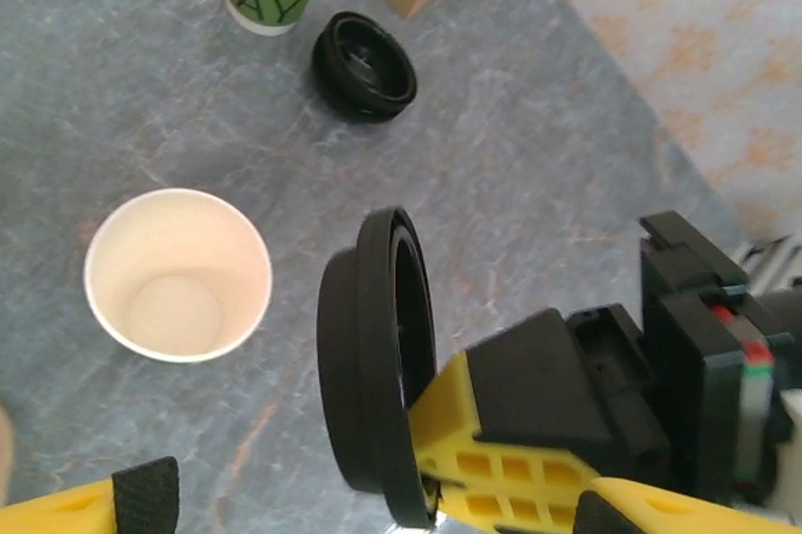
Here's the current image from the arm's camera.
In image coordinates, the cup seen at (178, 269) lies on the following side of the gripper: left.
The cup seen at (178, 269) is offset from the black lid seen at (365, 76), in the camera's directions, by 0.123 m left, 0.165 m down and 0.095 m back.
